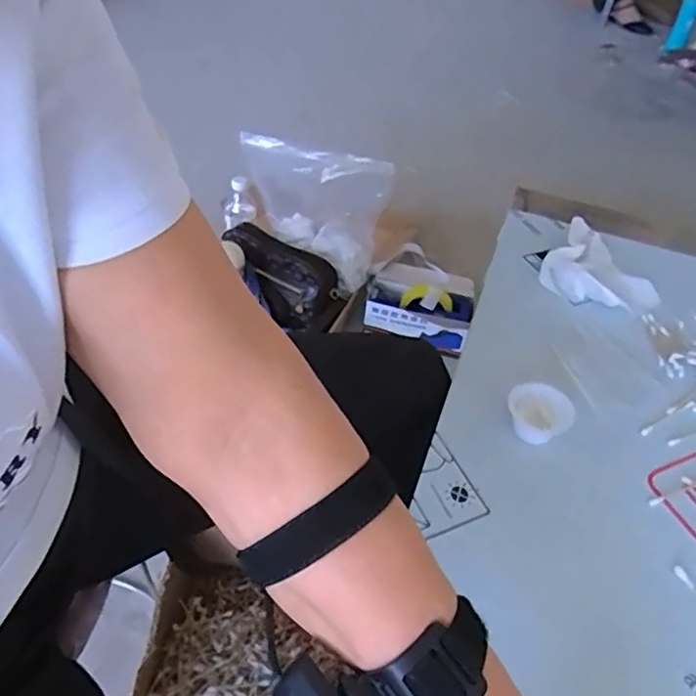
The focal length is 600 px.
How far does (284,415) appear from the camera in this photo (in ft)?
0.84

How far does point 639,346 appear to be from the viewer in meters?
0.60

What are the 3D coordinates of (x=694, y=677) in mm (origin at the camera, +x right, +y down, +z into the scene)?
(224, 214, 388)

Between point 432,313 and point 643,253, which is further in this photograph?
point 432,313

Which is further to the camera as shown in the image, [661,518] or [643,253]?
[643,253]

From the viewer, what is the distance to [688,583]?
1.411 feet

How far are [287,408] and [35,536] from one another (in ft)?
0.52

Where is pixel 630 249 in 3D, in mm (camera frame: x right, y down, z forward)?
(348, -121, 740)

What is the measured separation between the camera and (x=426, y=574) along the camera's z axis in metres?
0.27

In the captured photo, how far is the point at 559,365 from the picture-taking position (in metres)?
0.57

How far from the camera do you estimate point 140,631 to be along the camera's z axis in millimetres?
799

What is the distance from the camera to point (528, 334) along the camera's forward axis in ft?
2.02

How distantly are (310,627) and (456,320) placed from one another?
909 millimetres

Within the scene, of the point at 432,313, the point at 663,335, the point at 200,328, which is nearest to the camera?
the point at 200,328

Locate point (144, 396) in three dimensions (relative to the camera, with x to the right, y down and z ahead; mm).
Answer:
(-83, 20, 245)

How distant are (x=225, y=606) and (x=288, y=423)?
0.64 metres

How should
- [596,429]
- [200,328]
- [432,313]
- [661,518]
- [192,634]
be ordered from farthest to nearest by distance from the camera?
[432,313]
[192,634]
[596,429]
[661,518]
[200,328]

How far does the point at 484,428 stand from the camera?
53.3 centimetres

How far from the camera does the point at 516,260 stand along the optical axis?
0.70 metres

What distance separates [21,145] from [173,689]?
26.84 inches

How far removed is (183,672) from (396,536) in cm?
55.7

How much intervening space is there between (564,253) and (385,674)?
0.51 m

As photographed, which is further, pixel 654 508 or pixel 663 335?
pixel 663 335
